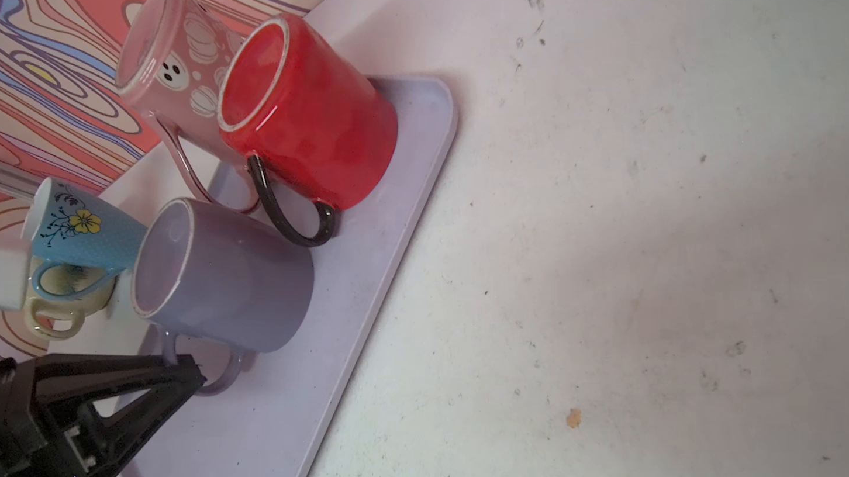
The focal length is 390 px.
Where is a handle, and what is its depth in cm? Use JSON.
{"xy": [326, 211], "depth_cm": 27.3}
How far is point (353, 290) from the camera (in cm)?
26.1
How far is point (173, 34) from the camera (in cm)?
25.2
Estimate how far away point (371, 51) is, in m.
0.319
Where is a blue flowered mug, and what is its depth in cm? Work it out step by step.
Position in the image: (77, 230)
Edges: (55, 300), (97, 198)
Size in the image = sqrt((97 - 55)^2 + (300 - 198)^2) = 110 px
Physical size ≈ 12.9 cm
Distance = focal length * physical size / size in the image = 390 * 12.9 / 110 = 45.7 cm
